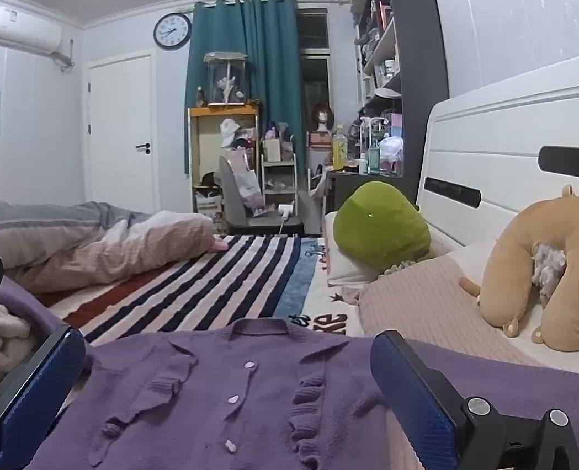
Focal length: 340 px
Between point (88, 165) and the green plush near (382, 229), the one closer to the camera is the green plush near (382, 229).
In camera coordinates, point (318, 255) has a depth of 1.29 metres.
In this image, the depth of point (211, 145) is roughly 3.11 metres.
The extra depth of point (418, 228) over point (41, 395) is 0.83 metres.
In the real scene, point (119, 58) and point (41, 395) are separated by 4.01 metres, point to point.
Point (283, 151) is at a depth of 3.00 metres.
